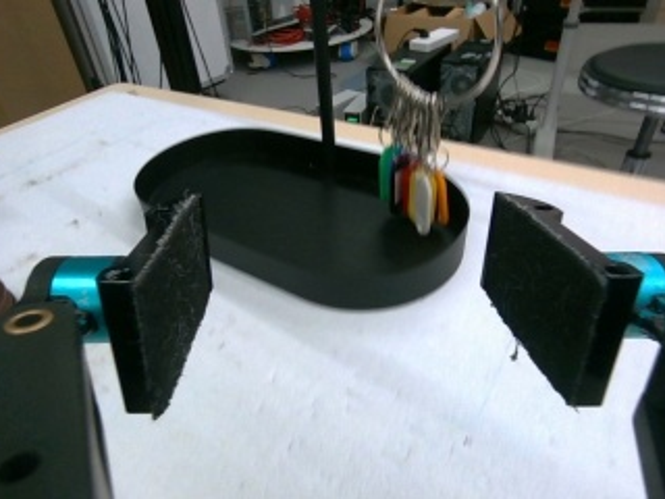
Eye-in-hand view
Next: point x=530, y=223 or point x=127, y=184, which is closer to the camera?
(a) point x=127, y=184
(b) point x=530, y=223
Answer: (b)
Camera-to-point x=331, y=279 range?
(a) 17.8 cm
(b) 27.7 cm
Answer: (b)
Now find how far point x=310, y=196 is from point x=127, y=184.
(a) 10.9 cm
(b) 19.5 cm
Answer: (b)
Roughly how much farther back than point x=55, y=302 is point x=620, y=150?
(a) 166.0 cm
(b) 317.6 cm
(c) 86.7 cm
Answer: (a)
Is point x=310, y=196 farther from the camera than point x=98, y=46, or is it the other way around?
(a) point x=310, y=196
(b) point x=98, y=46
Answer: (b)
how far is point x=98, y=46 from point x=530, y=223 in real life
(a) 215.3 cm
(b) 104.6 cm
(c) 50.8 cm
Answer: (a)
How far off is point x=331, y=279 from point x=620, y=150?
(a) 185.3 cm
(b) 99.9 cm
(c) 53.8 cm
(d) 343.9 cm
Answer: (a)
